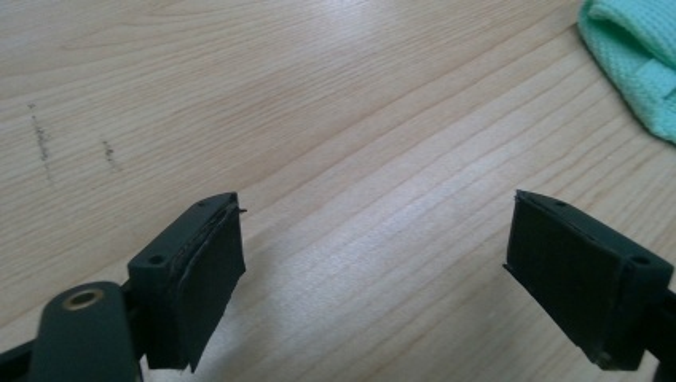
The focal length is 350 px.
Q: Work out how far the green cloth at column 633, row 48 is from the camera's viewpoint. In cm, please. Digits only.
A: 14.3
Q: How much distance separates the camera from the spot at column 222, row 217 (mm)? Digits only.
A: 82
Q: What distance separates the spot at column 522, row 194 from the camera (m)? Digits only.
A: 0.090
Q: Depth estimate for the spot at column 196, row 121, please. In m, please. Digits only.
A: 0.135
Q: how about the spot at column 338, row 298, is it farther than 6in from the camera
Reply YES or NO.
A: NO
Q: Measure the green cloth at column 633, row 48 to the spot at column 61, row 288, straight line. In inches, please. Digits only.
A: 9.1
